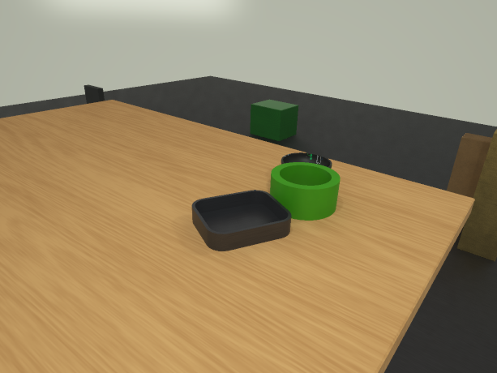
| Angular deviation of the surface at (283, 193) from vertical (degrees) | 0 |
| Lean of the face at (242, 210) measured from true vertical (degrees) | 90 |
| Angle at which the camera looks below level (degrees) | 25 |
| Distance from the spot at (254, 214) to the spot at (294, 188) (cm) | 6.8 |
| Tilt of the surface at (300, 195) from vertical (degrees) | 0 |
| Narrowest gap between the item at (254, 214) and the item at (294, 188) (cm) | 0.4 |
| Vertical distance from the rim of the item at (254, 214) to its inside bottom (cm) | 2.0 |
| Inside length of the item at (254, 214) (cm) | 10.7 |
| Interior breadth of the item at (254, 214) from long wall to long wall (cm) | 9.0 |
